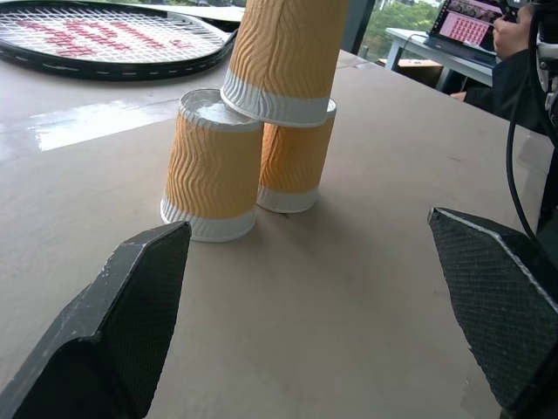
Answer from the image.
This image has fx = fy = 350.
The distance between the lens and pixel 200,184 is 218 mm.
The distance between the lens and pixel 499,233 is 73 mm.
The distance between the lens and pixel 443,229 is 93 mm.
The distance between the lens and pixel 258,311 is 201 mm.
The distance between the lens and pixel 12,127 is 280 mm.
